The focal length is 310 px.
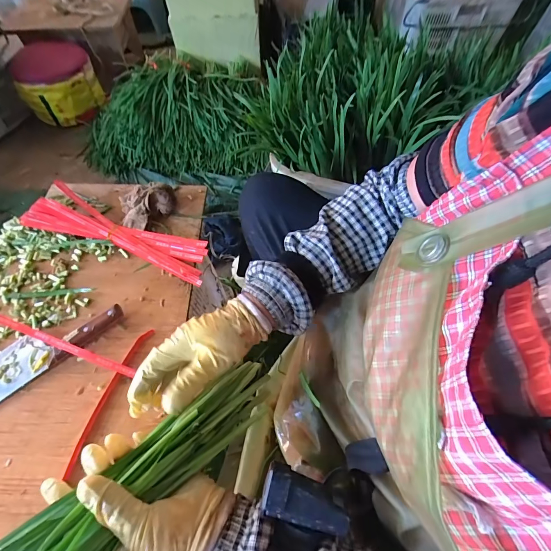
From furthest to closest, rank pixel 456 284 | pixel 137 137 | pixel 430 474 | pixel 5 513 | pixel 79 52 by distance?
1. pixel 79 52
2. pixel 137 137
3. pixel 5 513
4. pixel 456 284
5. pixel 430 474

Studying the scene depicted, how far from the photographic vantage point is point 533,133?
0.19 metres

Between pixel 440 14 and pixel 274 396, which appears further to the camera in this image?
pixel 440 14

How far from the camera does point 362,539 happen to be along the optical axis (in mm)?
309

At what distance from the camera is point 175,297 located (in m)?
0.53

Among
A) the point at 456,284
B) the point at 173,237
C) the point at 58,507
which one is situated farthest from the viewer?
the point at 173,237

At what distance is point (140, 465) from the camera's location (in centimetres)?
27.8

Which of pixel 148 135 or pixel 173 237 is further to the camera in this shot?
pixel 148 135

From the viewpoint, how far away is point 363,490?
31.5cm

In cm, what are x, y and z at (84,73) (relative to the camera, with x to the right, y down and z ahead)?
(-71.7, -75.6, 117.0)

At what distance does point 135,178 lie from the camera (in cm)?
116.8

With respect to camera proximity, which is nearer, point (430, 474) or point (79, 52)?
point (430, 474)

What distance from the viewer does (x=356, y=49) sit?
751 millimetres

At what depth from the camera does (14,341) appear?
491 mm

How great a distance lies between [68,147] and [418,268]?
4.673 ft

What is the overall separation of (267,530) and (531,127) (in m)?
0.34

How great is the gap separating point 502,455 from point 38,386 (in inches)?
22.06

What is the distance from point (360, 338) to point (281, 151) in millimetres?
488

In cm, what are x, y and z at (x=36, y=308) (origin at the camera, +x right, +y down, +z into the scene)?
(-39.9, 5.5, 52.1)

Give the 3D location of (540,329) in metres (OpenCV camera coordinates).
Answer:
(0.136, 0.028, 0.161)

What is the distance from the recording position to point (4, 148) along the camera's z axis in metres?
1.24

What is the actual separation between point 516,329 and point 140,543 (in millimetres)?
303

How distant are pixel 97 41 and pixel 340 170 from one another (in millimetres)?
1180
